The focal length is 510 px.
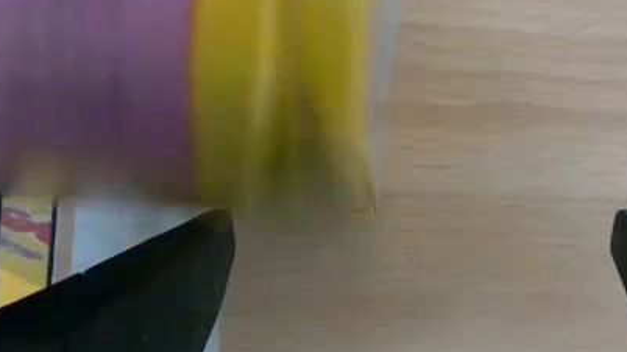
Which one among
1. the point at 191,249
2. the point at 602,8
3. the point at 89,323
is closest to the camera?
the point at 89,323

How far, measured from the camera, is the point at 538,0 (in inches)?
5.45

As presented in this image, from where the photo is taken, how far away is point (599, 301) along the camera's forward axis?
0.136m

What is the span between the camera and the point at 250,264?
0.149 meters

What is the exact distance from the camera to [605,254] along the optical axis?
0.136 meters

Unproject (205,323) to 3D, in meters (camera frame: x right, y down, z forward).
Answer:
(-0.019, 0.027, 0.098)

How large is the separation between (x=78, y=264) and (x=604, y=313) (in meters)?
0.151

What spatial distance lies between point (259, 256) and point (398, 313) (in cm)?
4.3

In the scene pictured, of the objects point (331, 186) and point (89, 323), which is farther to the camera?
point (331, 186)

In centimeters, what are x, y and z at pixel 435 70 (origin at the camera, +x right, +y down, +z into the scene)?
(3.6, -3.1, 14.2)

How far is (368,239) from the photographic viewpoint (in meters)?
0.145

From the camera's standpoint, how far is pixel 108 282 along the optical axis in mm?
77

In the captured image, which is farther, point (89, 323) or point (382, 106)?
point (382, 106)

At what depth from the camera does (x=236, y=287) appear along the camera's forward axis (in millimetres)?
150

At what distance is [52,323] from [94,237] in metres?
0.095

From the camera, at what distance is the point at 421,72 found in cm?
14.3

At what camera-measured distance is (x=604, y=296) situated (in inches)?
5.34

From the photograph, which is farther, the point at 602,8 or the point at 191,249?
the point at 602,8

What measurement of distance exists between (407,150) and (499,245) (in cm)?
3.8

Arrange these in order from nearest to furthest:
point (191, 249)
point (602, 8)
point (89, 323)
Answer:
point (89, 323)
point (191, 249)
point (602, 8)

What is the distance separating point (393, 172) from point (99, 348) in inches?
3.64

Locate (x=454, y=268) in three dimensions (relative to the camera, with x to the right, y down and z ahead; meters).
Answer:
(0.040, 0.026, 0.141)

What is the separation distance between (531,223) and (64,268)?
5.27 inches
